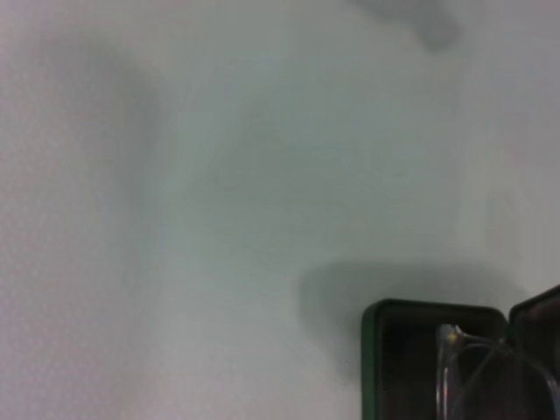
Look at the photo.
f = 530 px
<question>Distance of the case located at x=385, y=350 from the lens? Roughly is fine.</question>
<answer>24 cm</answer>
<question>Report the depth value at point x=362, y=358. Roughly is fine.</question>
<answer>25 cm</answer>
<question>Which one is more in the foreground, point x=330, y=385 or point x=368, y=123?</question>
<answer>point x=330, y=385</answer>
